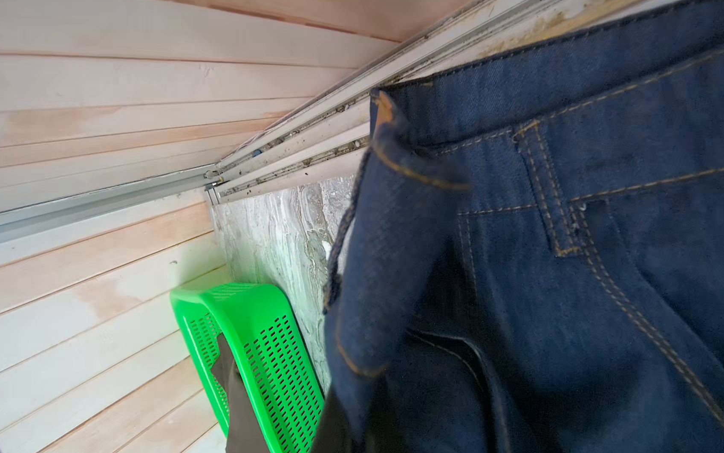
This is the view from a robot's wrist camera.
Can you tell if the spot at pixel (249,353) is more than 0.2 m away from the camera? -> Yes.
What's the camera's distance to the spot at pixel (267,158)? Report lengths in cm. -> 40.1
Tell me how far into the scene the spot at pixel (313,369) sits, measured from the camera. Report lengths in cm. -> 42.5
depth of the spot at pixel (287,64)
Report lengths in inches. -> 8.1
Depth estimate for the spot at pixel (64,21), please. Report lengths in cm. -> 10.4
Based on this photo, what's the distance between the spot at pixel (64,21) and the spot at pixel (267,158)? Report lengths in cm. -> 29.8
